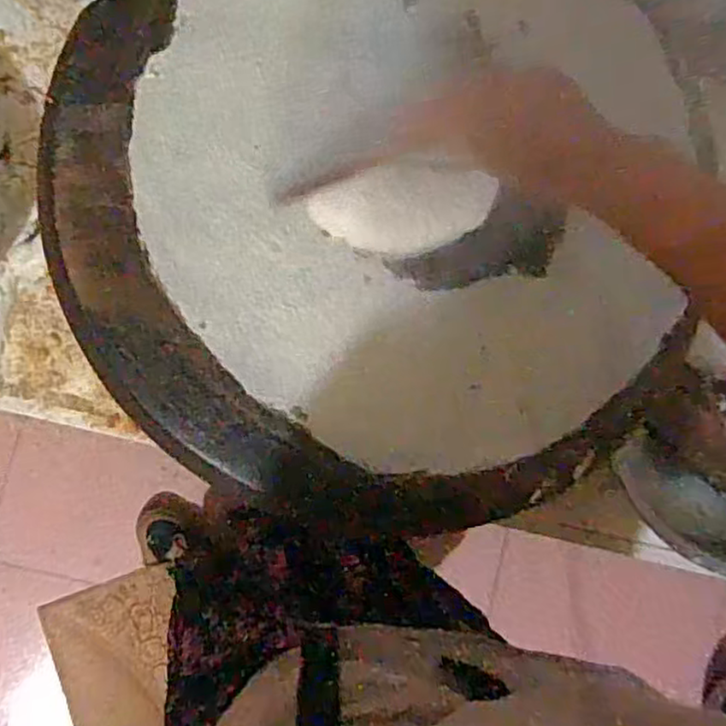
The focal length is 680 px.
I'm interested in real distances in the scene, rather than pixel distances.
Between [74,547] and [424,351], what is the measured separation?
1.048 meters

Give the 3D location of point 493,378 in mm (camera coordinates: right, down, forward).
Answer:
(99, 11, 551)

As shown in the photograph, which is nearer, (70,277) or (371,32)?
(70,277)

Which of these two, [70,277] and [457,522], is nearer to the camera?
[70,277]

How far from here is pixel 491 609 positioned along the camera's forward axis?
58.25 inches

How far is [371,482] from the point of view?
545 millimetres

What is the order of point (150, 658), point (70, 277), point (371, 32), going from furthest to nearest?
1. point (150, 658)
2. point (371, 32)
3. point (70, 277)

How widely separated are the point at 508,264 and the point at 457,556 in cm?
106.5

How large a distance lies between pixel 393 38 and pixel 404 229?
0.515 ft

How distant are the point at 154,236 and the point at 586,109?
0.356 metres

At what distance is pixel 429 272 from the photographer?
53.1 centimetres

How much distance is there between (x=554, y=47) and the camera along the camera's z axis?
564 millimetres

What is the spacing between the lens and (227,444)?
512mm

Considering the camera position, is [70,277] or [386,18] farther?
[386,18]

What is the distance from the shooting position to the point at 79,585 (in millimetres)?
1289

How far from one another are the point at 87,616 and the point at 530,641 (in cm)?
88.6

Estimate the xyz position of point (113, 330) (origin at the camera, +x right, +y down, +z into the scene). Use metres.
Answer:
(-0.191, -0.025, 0.494)

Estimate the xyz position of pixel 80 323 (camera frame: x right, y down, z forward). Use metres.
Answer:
(-0.217, -0.030, 0.494)

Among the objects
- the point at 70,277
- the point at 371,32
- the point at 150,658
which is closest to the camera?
the point at 70,277

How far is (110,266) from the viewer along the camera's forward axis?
0.487 metres

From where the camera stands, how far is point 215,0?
1.660 feet

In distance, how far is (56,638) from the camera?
4.132 ft

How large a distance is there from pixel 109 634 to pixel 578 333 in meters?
1.107
